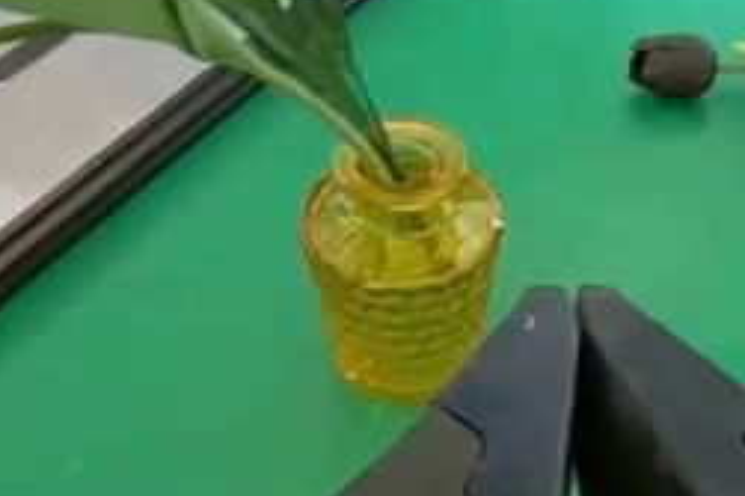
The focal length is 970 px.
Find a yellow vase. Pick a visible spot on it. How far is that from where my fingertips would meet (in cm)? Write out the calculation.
Where the fingertips would meet: pixel (561, 335), depth: about 11.0 cm
Yellow vase: pixel (399, 236), depth: about 32.7 cm
Forward = object depth - fingertip depth = 32.7 - 11.0 = 21.7 cm
Right of the fingertips: about -3.5 cm
Down from the fingertips: about 0.4 cm
Total distance = sqrt(forward^2 + right^2 + down^2) = sqrt(21.7^2 + (-3.5)^2 + 0.4^2) = 22.0 cm
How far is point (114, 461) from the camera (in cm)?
34.7
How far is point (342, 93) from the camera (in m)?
0.28
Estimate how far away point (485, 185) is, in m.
0.35
